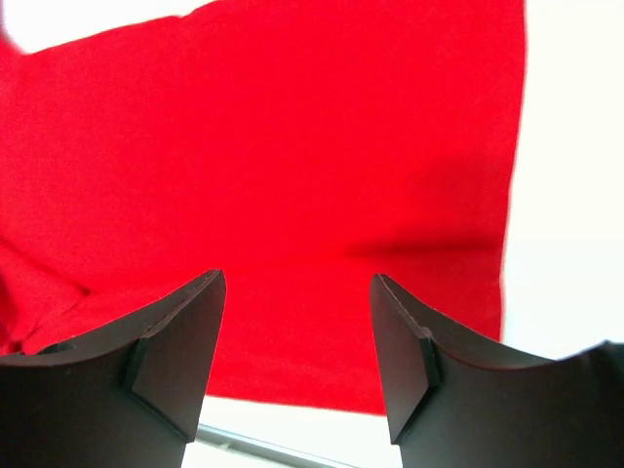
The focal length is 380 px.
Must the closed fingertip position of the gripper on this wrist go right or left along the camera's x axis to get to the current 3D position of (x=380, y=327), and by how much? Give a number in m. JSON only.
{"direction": "right", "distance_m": 0.029}

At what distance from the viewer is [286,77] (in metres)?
0.249

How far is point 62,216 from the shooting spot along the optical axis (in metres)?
0.366

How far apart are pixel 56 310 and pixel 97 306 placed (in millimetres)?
65

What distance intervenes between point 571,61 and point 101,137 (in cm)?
33.4

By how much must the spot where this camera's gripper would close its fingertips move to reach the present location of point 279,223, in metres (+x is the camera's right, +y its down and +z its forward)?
(-0.019, -0.029, 0.142)

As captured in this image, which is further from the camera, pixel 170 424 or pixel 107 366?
pixel 170 424

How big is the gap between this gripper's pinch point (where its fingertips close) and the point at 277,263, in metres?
0.158

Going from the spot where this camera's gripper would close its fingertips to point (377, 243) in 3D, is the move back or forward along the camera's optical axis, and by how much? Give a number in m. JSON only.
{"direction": "forward", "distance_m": 0.123}

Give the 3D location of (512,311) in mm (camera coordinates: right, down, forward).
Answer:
(138, 49, 261)

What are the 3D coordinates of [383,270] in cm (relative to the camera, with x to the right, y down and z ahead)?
(5.2, 2.2, 27.9)

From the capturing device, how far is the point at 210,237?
0.317 m

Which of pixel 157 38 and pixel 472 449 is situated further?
pixel 157 38

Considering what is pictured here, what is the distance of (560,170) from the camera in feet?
0.724

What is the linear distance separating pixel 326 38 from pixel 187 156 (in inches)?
5.33

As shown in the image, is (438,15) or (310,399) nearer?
(438,15)

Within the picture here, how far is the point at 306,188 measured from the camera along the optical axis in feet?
0.897

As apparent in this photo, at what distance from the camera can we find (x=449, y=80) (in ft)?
0.722

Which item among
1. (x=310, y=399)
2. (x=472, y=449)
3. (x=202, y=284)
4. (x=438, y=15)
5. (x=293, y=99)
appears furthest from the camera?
(x=310, y=399)

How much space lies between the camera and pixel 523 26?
20.0cm

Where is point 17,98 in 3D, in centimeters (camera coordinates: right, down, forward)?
(-25.8, -12.3, 32.9)

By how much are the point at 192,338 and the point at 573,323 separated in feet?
0.824

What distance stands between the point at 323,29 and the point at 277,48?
0.105 feet

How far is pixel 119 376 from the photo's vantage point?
0.229 feet

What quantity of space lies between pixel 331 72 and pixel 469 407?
0.223 meters

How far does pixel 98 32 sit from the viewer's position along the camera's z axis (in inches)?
11.10

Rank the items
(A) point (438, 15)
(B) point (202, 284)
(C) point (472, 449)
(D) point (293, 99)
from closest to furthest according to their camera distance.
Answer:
1. (C) point (472, 449)
2. (B) point (202, 284)
3. (A) point (438, 15)
4. (D) point (293, 99)
